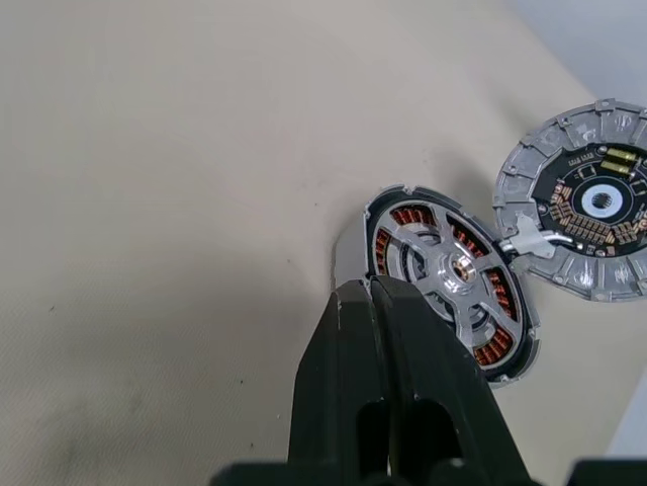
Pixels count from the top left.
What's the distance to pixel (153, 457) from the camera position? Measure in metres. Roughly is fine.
0.10 m
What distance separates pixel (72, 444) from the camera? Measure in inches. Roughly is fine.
4 in
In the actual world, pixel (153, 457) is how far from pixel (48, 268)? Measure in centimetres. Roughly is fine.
6 cm
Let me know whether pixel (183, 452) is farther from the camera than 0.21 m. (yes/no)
no
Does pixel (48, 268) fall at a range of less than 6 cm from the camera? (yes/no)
no
